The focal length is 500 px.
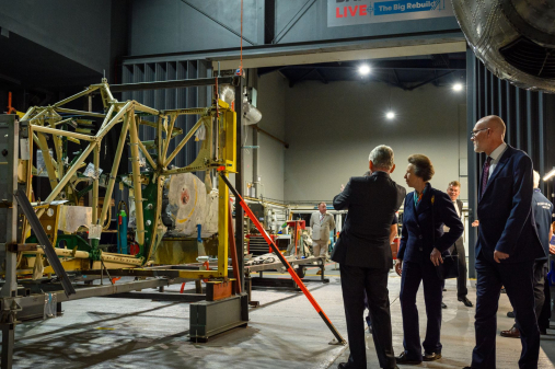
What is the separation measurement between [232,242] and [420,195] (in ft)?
7.56

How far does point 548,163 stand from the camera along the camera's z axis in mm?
8776

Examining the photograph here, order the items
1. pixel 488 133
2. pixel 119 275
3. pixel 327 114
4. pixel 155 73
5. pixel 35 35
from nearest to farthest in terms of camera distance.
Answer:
pixel 488 133 → pixel 119 275 → pixel 35 35 → pixel 155 73 → pixel 327 114

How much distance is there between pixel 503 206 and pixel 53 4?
382 inches

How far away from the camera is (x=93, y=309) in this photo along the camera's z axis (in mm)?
6985

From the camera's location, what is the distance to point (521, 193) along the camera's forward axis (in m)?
3.24

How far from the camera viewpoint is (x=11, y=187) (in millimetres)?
3635

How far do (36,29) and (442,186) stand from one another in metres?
17.2

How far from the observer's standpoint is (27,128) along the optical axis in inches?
148

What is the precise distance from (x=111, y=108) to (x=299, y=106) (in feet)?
61.3

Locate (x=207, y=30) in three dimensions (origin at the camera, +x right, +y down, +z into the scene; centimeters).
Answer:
(-162, -358, 1177)

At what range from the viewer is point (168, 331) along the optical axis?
17.6ft

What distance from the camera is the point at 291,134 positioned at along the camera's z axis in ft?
79.2

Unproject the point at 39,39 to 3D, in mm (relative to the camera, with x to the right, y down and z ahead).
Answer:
(-4512, -2747, 9728)

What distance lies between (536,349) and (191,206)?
4.11m

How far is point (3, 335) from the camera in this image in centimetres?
347

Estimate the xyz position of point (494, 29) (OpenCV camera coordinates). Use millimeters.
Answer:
(1291, -925, 2966)

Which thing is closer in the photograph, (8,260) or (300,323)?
(8,260)

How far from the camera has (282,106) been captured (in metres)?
23.7

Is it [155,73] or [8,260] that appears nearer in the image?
[8,260]

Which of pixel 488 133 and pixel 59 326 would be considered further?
pixel 59 326

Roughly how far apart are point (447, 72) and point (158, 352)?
1963 centimetres

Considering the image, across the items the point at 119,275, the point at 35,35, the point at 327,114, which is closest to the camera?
the point at 119,275
